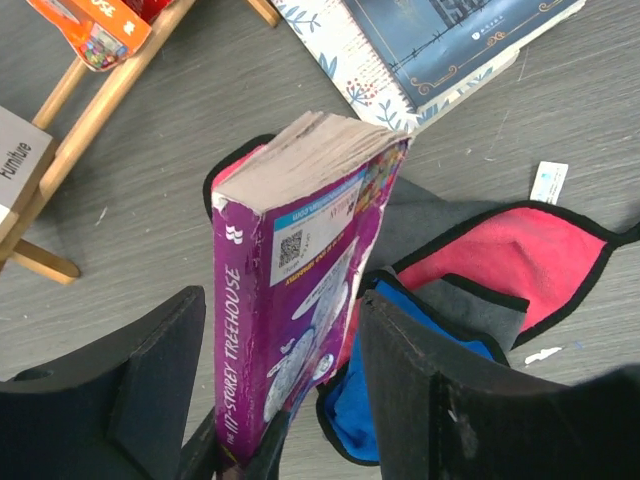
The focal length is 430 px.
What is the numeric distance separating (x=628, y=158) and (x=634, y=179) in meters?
0.017

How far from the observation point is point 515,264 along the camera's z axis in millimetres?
359

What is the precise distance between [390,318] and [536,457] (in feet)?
0.204

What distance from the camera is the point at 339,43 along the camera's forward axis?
37.8 centimetres

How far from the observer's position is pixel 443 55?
343 millimetres

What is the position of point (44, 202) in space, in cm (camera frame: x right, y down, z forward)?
(-25.0, -3.4, 37.3)

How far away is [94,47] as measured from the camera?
1.282 feet

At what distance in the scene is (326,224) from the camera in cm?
17.5

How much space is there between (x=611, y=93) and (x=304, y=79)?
0.252 meters

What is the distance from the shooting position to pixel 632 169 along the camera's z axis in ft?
1.156

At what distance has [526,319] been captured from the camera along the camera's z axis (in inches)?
14.22

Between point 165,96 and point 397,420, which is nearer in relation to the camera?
point 397,420

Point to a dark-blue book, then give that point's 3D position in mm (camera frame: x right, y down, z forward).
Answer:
(449, 41), at (99, -153, 342)

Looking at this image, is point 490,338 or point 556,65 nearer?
point 490,338

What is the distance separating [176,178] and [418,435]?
405 mm

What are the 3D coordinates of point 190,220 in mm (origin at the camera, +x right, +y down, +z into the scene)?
(-133, -20, 435)

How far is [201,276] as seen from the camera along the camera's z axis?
433mm

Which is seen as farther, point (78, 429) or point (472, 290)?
point (472, 290)
